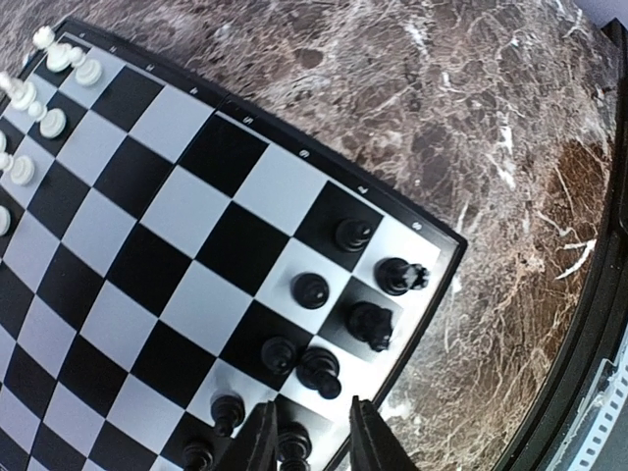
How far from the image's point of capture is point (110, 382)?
0.132 m

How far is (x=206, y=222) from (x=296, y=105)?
81 mm

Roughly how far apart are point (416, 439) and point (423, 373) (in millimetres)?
41

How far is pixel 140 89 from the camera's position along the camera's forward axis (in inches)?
5.85

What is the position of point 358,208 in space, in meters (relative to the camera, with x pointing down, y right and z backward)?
(-0.013, 0.024, -0.153)

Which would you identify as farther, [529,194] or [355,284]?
[529,194]

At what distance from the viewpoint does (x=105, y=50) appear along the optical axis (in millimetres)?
149

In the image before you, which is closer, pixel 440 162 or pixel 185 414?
pixel 185 414

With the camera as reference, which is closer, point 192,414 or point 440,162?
point 192,414

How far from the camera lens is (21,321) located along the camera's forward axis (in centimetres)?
12.8

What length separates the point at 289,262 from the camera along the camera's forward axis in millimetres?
147

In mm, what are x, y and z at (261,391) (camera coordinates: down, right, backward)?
(69, -20, -139)

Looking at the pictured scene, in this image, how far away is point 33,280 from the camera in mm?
132

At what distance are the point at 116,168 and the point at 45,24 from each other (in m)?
0.163

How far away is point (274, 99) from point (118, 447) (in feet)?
0.659

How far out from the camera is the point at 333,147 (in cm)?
17.2

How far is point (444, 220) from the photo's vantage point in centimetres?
17.5
